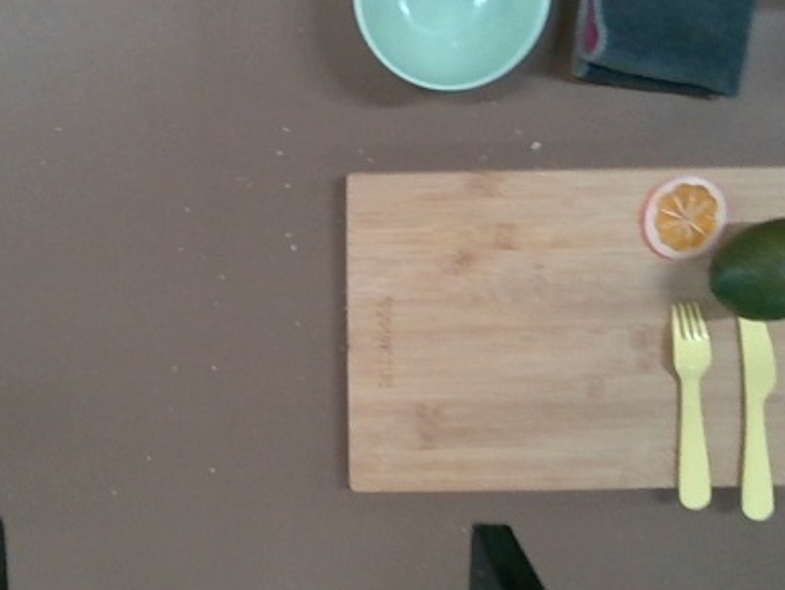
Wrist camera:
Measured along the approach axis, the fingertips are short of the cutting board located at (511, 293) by 39 centimeters.
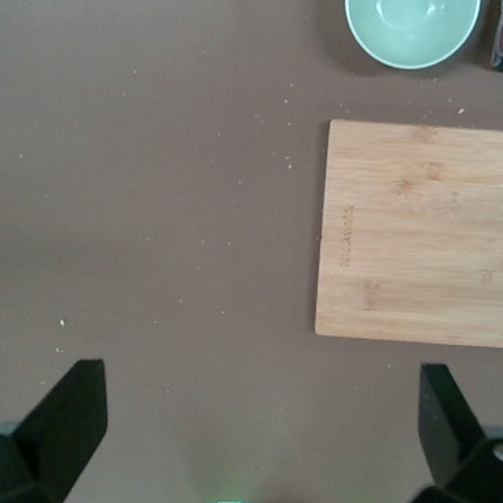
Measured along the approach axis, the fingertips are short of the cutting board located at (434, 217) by 39 centimeters.
